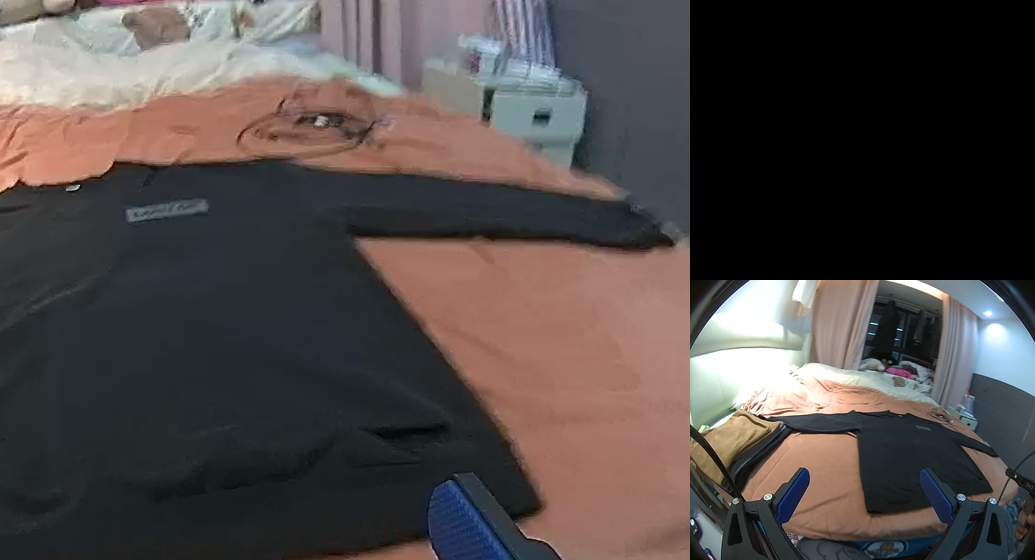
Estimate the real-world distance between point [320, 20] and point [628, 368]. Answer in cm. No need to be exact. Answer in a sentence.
My estimate is 162 centimetres.

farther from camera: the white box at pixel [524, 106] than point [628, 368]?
Yep

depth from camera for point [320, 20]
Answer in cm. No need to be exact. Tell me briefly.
182 centimetres.

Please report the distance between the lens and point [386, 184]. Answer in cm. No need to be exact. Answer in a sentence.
It's 89 centimetres away.

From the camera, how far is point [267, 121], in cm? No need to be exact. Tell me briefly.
About 113 centimetres from the camera.

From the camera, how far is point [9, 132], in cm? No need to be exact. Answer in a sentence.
Its depth is about 102 centimetres.

